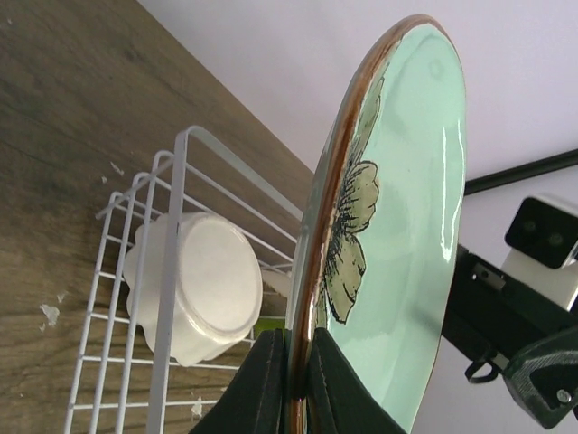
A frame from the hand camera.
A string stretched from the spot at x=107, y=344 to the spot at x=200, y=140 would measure 27.3 cm.
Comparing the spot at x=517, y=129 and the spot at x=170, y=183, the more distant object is the spot at x=517, y=129.
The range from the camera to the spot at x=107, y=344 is 24.8 cm.
